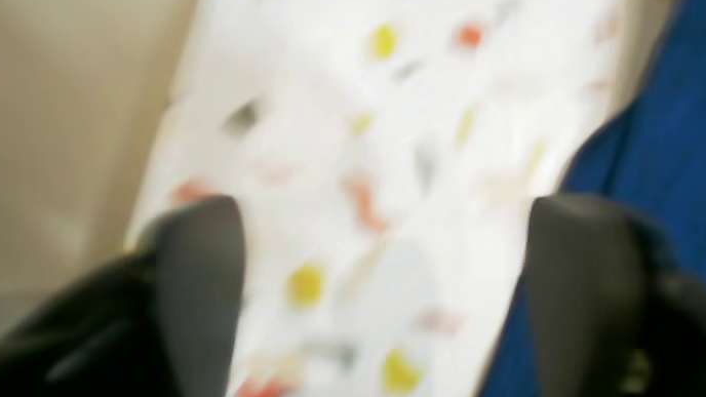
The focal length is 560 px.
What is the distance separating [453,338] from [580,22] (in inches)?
3.97

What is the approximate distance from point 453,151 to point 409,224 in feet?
0.081

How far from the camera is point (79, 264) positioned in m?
0.164

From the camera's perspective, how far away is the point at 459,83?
16.6cm

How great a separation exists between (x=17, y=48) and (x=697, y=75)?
0.196 metres

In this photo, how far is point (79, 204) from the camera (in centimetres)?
16.6

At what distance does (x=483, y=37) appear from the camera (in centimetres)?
16.8

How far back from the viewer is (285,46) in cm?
16.5

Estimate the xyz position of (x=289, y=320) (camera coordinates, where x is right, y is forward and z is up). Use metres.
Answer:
(-0.018, 0.157, -0.035)

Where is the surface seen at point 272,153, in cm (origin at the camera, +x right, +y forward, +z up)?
(-2.2, 16.0, 1.2)

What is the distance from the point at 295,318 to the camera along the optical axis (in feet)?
0.516

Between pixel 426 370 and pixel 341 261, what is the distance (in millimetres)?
41

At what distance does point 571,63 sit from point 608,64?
1.1cm

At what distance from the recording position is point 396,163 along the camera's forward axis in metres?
0.163

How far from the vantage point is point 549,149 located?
16.4 centimetres

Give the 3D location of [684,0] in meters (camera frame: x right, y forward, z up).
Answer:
(0.098, 0.165, 0.058)

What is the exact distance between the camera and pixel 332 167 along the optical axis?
0.162 meters

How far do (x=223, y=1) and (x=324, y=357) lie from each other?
0.341 ft
